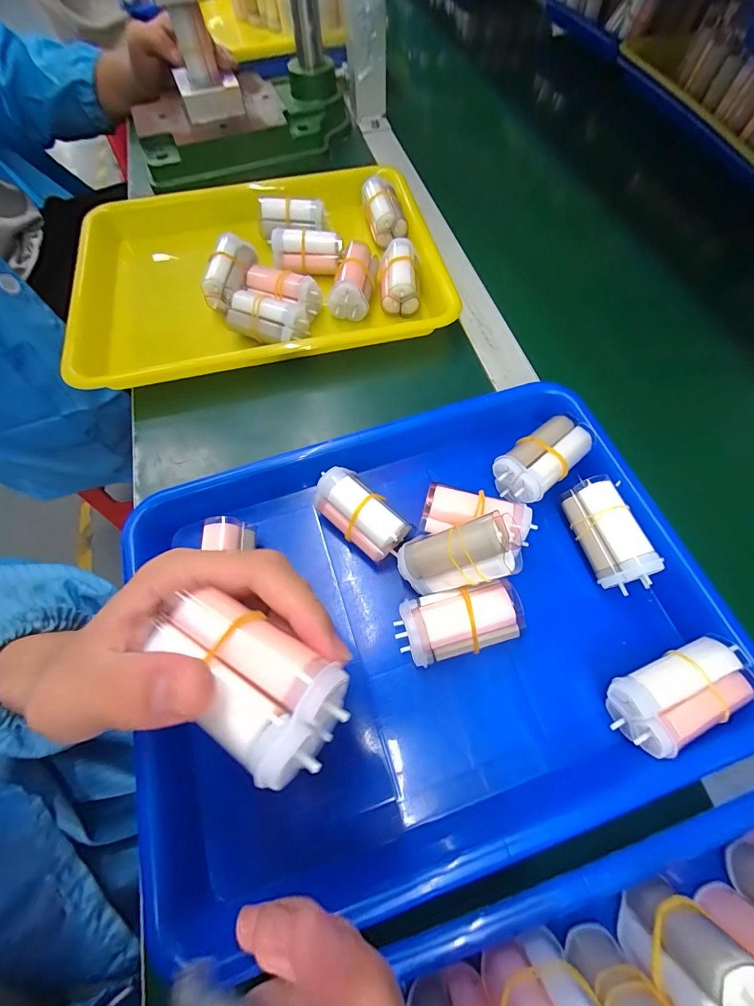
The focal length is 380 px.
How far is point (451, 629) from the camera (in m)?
0.21
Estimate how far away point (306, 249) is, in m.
0.36
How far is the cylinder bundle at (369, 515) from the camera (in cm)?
25.3
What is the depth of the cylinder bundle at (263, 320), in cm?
33.0
